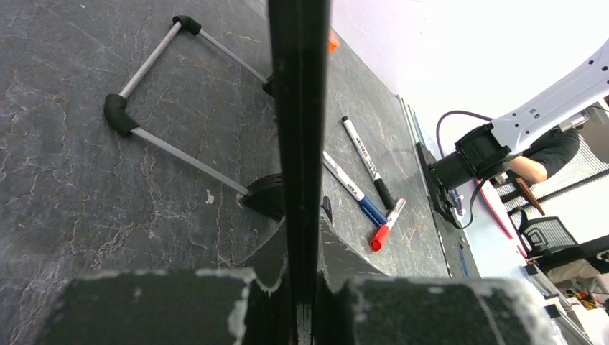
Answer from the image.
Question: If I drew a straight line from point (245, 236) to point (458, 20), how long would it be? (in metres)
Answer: about 0.730 m

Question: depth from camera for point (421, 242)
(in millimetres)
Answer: about 419 mm

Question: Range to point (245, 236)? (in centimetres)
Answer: about 20.7 cm

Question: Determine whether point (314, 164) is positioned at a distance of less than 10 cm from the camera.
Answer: yes

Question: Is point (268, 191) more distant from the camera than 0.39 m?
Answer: no

